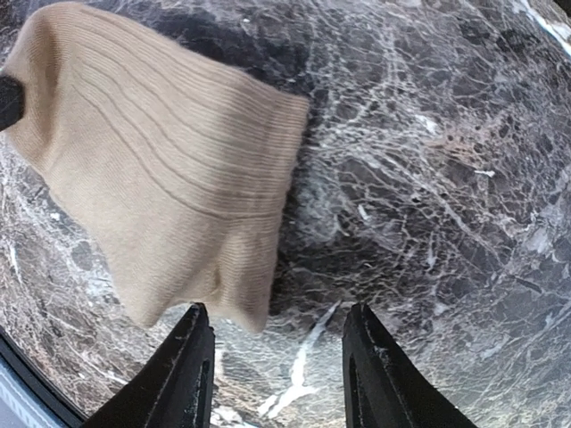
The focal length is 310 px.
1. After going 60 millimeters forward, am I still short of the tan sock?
No
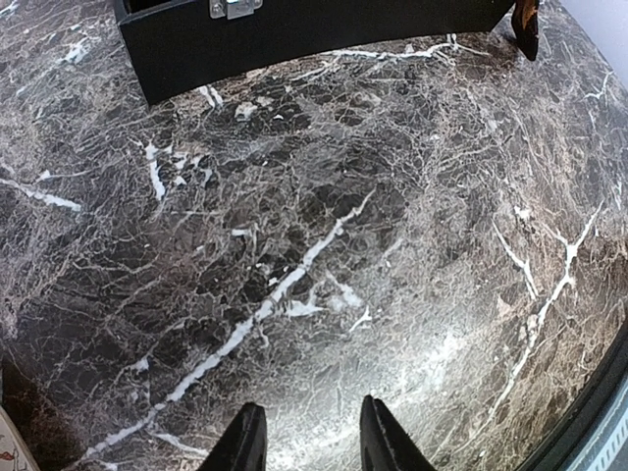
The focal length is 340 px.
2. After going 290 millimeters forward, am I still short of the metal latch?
No
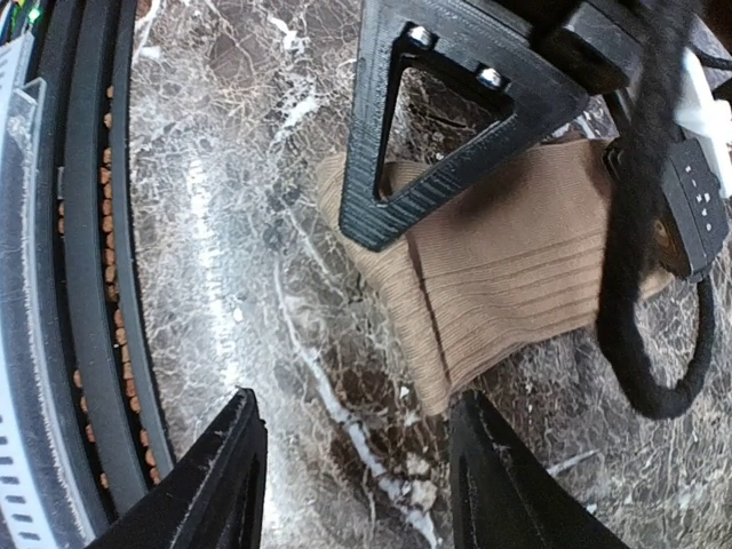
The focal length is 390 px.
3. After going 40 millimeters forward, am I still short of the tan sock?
Yes
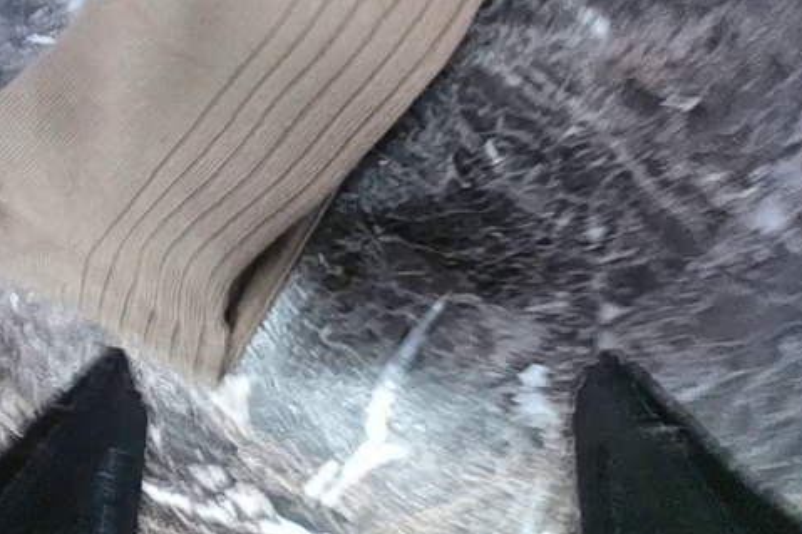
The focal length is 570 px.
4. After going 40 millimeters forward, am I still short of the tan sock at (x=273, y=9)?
Yes
